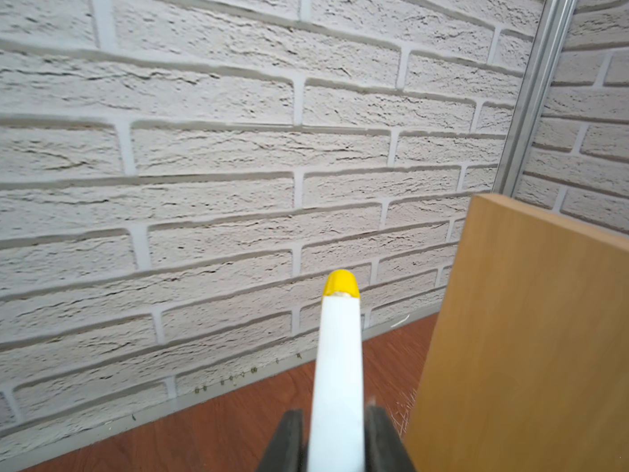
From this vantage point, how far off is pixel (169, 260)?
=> 34.0 centimetres.
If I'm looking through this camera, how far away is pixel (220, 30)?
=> 28.6 centimetres.
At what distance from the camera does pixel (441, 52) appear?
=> 39.8 centimetres.
